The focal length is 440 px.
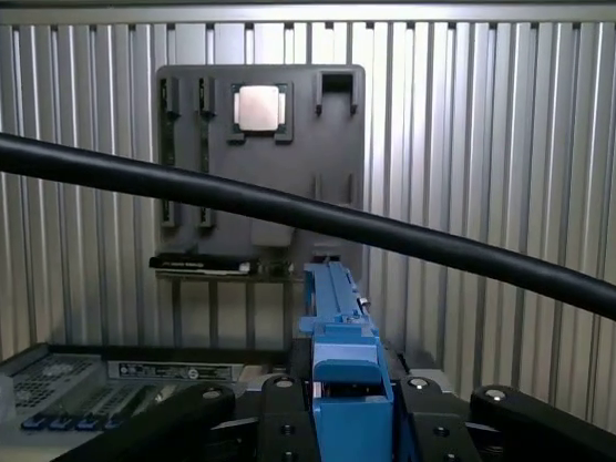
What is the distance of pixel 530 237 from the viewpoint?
0.44 meters

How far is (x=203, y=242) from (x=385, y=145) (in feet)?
0.68

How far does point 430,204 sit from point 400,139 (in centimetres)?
7.2

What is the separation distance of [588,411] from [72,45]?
25.76 inches

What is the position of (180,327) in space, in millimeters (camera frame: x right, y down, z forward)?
(-135, 102, 457)

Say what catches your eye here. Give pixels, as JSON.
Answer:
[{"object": "black cable", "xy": [320, 215]}]

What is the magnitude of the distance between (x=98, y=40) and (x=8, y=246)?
0.23 m

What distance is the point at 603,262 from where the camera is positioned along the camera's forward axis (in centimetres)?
44.0

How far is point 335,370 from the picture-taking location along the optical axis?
11.2 centimetres

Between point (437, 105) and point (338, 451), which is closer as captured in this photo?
point (338, 451)

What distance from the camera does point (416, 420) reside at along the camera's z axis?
0.304 ft

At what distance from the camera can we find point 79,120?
0.45 meters

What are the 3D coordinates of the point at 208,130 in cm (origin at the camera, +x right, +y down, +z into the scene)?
(-9.9, -10.0, 43.5)

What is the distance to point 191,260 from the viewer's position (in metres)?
0.38

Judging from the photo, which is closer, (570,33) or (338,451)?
(338,451)

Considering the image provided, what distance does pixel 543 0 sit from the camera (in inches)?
16.97

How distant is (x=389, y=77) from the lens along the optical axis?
1.426 ft

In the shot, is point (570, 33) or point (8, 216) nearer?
point (570, 33)
